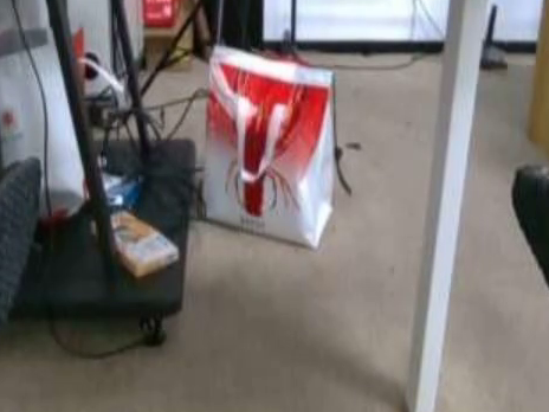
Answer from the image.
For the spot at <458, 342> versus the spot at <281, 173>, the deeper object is the spot at <281, 173>.
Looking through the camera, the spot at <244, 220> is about 1.37 m away.
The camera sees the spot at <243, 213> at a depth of 1.36 m.
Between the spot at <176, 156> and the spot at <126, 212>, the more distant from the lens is the spot at <176, 156>.
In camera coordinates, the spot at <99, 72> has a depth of 1.73 m.
